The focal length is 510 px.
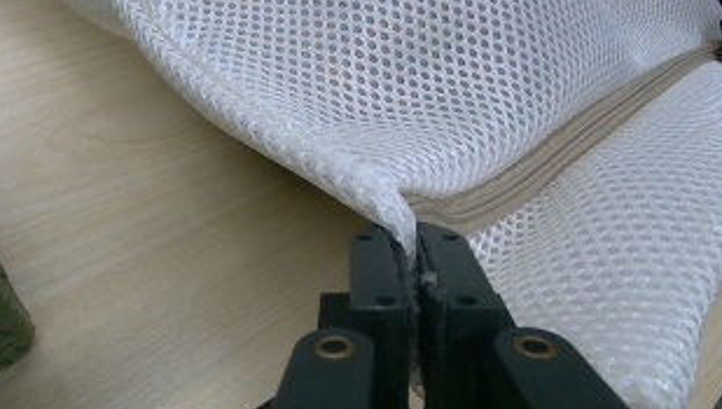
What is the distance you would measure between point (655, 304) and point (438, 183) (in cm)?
7.2

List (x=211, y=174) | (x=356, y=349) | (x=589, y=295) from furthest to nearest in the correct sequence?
(x=211, y=174), (x=589, y=295), (x=356, y=349)

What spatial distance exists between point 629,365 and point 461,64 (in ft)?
0.366

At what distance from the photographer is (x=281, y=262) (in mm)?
206

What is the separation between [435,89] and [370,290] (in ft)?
0.379

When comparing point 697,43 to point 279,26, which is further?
point 697,43

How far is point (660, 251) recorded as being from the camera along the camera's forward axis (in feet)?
0.537

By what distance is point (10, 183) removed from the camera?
19.9 centimetres

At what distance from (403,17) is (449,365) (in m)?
0.136

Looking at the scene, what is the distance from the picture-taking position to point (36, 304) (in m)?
0.173

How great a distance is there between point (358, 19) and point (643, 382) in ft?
0.460

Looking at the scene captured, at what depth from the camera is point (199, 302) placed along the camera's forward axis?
0.187 m

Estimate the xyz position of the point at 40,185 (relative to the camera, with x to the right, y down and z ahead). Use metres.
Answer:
(-0.127, -0.007, 0.201)

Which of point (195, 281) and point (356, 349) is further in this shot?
point (195, 281)

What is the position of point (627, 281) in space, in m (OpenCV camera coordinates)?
(0.081, 0.024, 0.153)

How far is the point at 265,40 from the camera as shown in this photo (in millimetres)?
177

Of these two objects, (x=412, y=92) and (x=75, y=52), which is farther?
(x=75, y=52)

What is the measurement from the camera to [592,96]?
219 mm

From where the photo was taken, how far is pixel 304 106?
0.171m

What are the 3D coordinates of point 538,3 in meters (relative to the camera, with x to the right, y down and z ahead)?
(0.073, -0.082, 0.211)

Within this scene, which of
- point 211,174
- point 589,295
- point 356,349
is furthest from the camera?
point 211,174

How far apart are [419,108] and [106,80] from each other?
0.158 meters

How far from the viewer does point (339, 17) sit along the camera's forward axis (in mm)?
179
